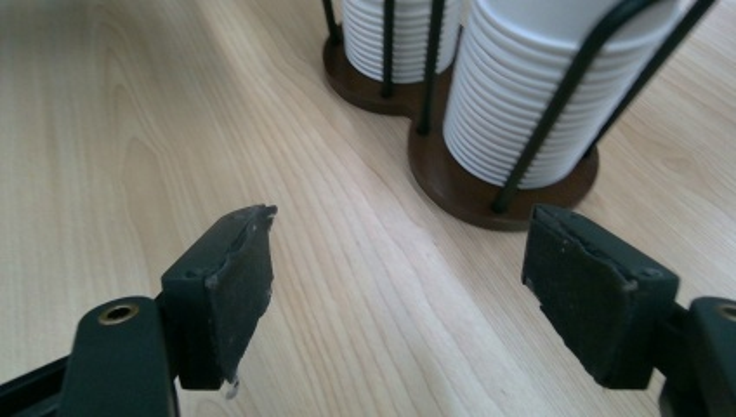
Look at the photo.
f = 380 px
A string stretched from the surface at column 561, row 197 to the surface at column 302, row 61 would measure 20 centimeters.
The nearer to the camera, of the surface at column 620, row 171 and the surface at column 302, row 61, is the surface at column 620, row 171.
Of the surface at column 700, row 35 and the surface at column 276, row 152, the one sitting further away is the surface at column 700, row 35.
The distance from the surface at column 700, row 35 to the surface at column 374, row 176 is 27 centimeters.
The Euclidean distance from the surface at column 276, row 152 to the surface at column 620, row 171 measures 21 centimeters.
